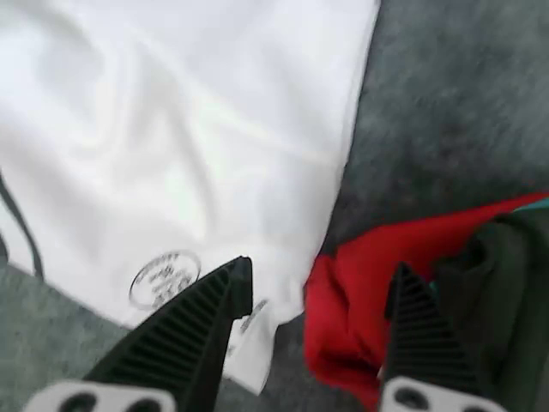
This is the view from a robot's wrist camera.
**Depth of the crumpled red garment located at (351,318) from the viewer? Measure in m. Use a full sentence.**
The z-distance from the camera to the crumpled red garment located at (351,318) is 0.175 m.

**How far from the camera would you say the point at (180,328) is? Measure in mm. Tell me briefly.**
The depth of the point at (180,328) is 95 mm.

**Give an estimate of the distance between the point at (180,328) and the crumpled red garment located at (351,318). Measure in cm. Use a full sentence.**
The crumpled red garment located at (351,318) lies at a distance from the point at (180,328) of about 10.0 cm.

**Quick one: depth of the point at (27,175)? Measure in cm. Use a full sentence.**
In this image, the depth of the point at (27,175) is roughly 18.6 cm.

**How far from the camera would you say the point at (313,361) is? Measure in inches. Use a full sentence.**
The range from the camera to the point at (313,361) is 7.5 in.

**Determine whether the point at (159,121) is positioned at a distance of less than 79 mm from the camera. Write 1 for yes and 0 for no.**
0

